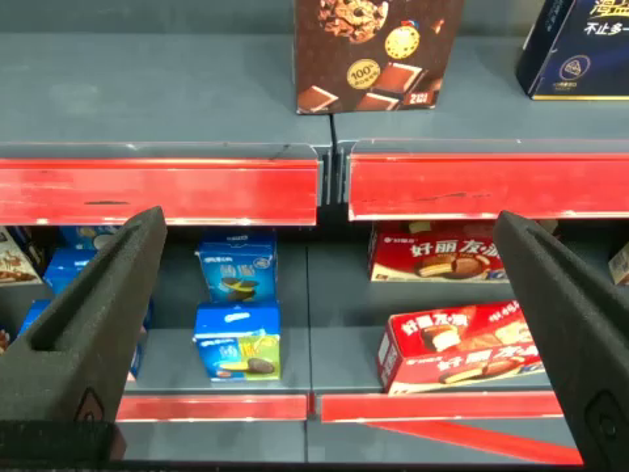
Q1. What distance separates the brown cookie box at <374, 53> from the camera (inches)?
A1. 10.2in

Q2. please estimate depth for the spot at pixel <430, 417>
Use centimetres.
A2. 61.5cm

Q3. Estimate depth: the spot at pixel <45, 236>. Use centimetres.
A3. 66.8cm

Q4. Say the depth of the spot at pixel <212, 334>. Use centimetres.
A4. 50.1cm

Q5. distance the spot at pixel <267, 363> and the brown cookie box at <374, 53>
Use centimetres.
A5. 42.0cm

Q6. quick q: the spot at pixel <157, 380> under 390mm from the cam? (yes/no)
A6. no

